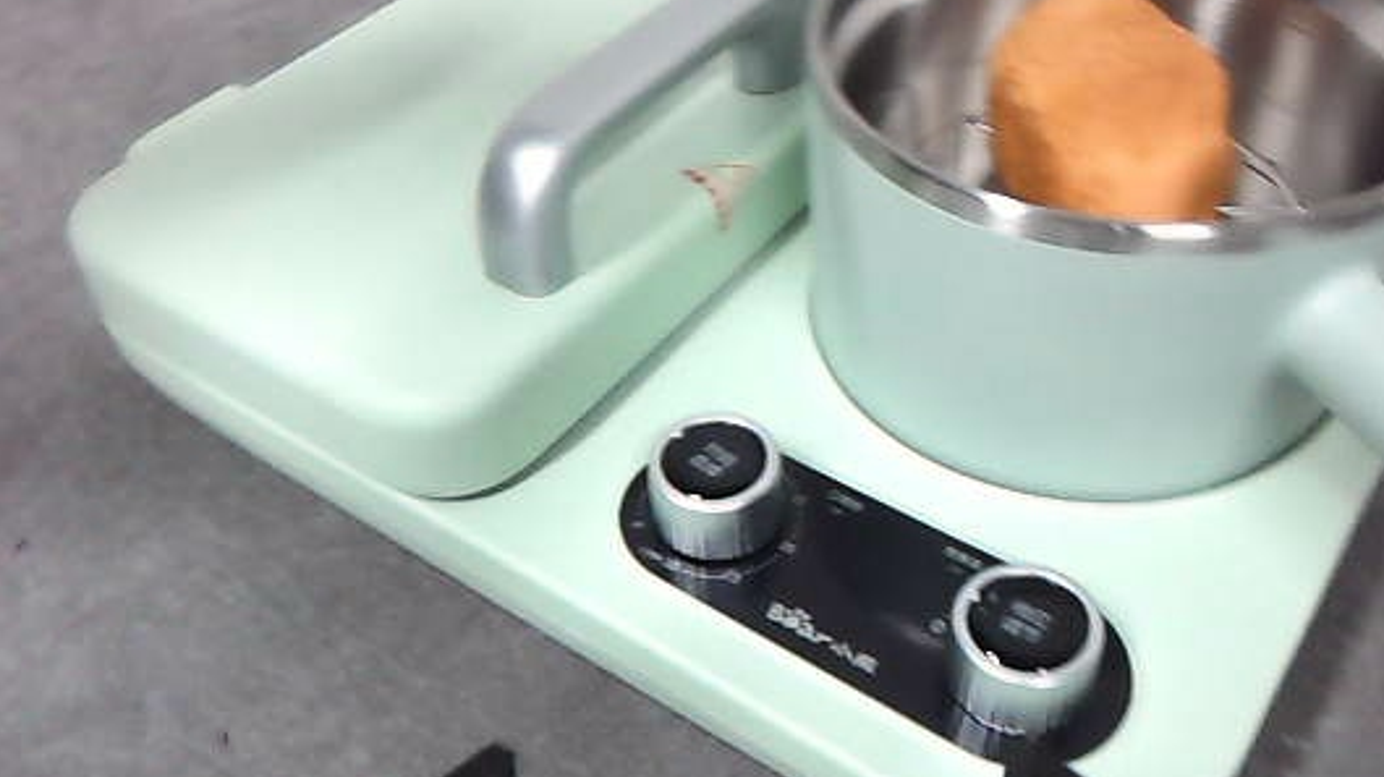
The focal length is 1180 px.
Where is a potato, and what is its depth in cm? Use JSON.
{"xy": [1113, 95], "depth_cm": 27.7}
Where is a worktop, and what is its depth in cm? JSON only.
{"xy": [134, 712], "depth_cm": 33.1}
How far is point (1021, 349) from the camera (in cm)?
26.8
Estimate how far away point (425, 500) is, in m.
0.309
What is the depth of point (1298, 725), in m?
0.320
